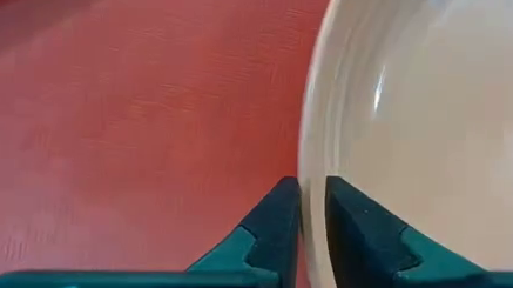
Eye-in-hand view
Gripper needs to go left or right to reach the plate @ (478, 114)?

right

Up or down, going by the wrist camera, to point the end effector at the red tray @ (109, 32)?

up

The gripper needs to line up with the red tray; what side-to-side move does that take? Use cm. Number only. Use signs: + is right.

-7.3

